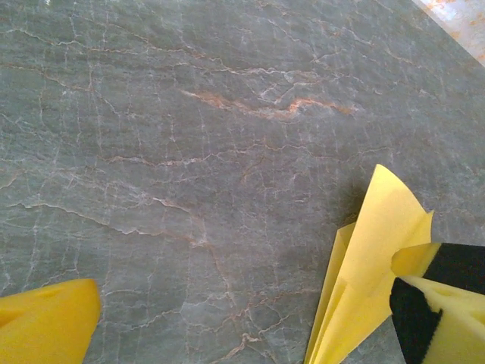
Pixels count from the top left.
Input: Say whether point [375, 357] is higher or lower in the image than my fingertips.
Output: Lower
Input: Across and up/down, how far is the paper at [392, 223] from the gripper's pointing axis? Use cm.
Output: Right 13.4 centimeters; down 7.5 centimeters
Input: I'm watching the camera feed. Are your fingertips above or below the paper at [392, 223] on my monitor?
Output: Below
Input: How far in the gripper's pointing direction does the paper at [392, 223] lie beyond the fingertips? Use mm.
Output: 155 millimeters
